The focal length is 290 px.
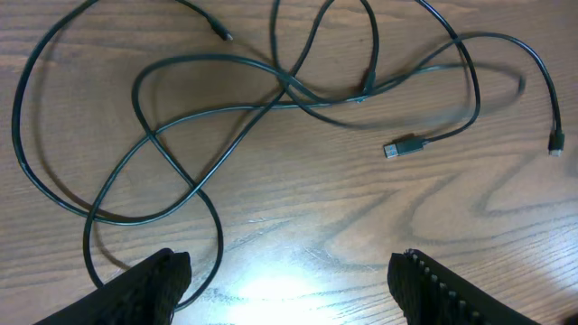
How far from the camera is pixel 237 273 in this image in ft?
0.87

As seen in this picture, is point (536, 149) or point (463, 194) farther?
point (536, 149)

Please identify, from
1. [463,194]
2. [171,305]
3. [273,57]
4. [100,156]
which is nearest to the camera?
[171,305]

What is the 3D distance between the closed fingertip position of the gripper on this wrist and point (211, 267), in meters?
0.19

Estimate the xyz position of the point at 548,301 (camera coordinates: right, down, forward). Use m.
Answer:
(0.292, 0.157, 0.330)

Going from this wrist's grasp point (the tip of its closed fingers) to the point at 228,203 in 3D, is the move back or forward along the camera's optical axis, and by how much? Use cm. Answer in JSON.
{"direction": "forward", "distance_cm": 17.4}

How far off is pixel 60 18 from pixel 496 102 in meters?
0.46

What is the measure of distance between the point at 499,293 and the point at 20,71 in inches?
20.17

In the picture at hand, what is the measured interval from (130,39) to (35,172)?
13.9 centimetres

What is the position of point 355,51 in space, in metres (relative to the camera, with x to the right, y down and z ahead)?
(0.068, -0.119, 0.310)

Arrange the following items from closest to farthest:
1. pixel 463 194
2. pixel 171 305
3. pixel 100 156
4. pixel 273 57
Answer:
pixel 171 305 < pixel 100 156 < pixel 273 57 < pixel 463 194

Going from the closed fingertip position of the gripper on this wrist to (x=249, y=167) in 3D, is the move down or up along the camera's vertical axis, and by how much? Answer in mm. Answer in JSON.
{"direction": "up", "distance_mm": 30}

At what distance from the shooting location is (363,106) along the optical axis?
0.31m

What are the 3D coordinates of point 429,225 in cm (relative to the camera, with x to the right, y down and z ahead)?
(14.6, 6.6, 30.9)

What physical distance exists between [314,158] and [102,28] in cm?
22.7

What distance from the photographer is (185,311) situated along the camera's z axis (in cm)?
25.3

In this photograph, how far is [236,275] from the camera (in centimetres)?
26.4

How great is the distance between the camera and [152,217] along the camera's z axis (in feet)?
0.83

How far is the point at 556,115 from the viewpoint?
1.167 feet

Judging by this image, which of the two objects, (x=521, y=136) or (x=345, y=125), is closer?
(x=345, y=125)

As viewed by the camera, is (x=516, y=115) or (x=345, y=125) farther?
(x=516, y=115)

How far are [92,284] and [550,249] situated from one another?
475 millimetres

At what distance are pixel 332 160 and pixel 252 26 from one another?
6.08 inches

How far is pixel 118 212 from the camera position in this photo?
24.9 centimetres

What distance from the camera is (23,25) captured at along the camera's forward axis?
0.25m

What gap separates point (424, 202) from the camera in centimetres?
31.0

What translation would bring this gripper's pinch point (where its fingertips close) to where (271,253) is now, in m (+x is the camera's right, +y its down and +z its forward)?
(-0.018, 0.050, 0.177)
